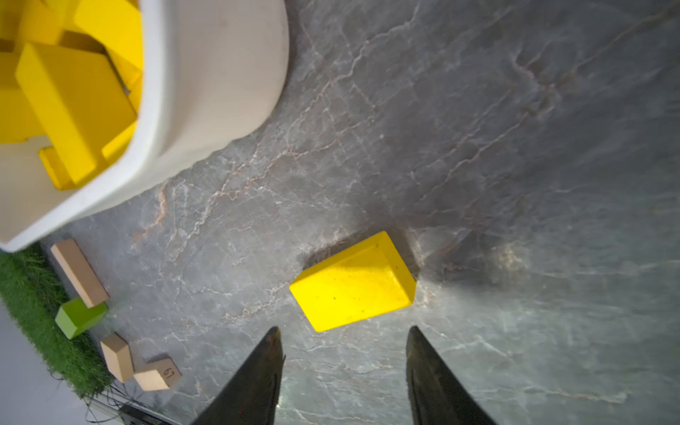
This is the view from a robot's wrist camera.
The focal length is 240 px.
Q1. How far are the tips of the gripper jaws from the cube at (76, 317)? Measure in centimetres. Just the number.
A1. 35.0

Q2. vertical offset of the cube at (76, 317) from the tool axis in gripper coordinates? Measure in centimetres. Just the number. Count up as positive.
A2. -13.5

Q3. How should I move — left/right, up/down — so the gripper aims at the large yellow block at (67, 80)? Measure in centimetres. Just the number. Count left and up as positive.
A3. +13.8, +8.7

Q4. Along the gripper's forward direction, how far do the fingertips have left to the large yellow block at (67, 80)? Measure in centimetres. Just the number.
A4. 6.8

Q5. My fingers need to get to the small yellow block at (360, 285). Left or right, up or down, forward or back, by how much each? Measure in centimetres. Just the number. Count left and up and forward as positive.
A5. -0.8, +0.7, +2.2

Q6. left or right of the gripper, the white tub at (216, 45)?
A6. left

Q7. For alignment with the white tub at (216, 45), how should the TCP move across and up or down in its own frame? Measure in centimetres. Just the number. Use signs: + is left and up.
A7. +3.6, +9.6

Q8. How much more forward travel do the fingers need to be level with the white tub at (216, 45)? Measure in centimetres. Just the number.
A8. 1.5

